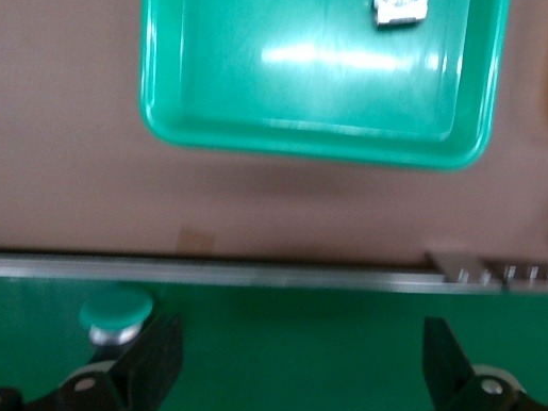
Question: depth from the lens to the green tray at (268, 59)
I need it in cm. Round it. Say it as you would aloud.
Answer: thirty-one centimetres

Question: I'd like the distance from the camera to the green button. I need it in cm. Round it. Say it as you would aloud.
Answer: twenty-six centimetres

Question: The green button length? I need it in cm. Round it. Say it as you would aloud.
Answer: five centimetres

